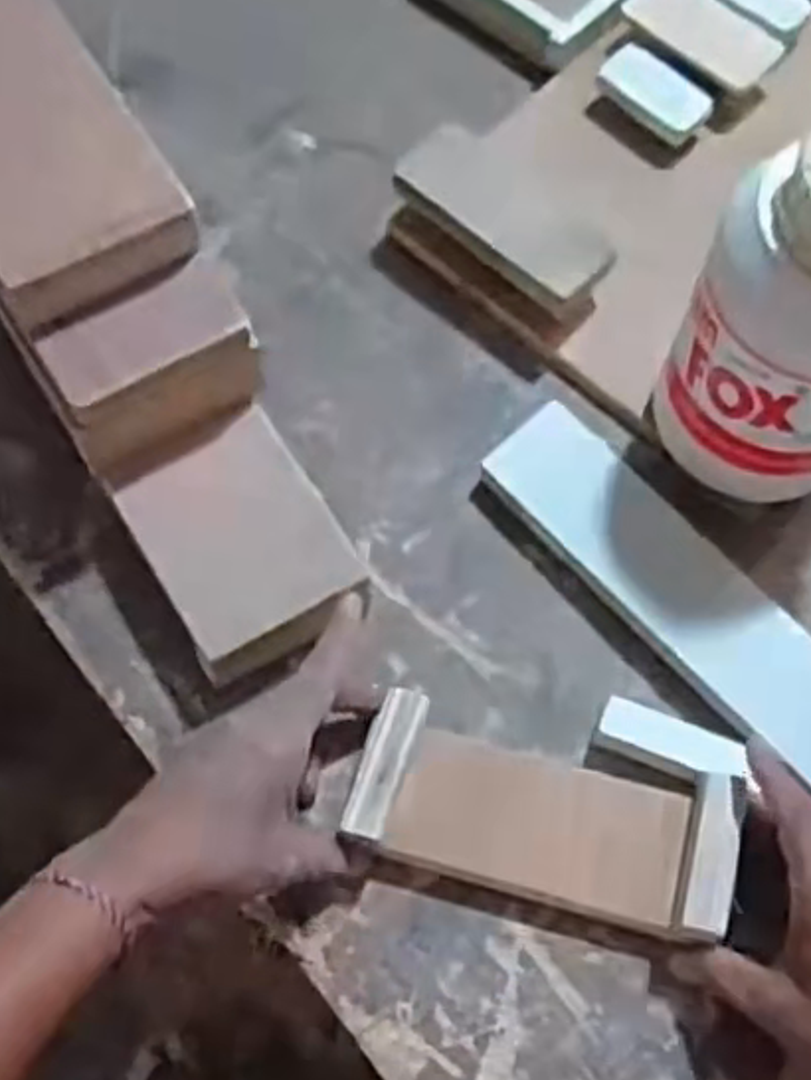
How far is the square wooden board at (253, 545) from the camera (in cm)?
50.7
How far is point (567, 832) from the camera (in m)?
0.472
